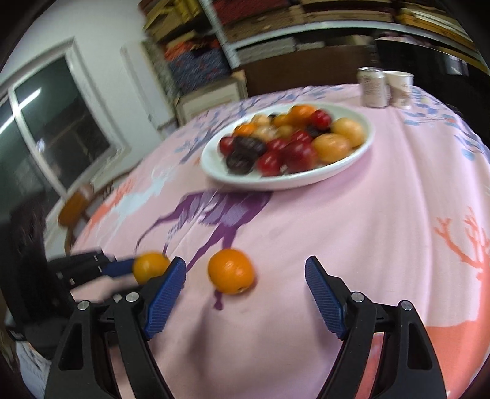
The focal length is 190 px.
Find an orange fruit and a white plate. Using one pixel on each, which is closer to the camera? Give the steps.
Orange fruit: pixel (230, 270), depth ≈ 13.2 cm
White plate: pixel (322, 172), depth ≈ 16.1 cm
Depths: 13.2 < 16.1
Closer: orange fruit
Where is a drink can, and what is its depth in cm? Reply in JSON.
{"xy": [371, 78], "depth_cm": 25.5}
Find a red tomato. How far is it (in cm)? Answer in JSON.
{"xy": [320, 119], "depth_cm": 21.4}
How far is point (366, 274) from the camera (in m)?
0.115
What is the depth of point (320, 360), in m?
0.086
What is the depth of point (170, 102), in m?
1.346
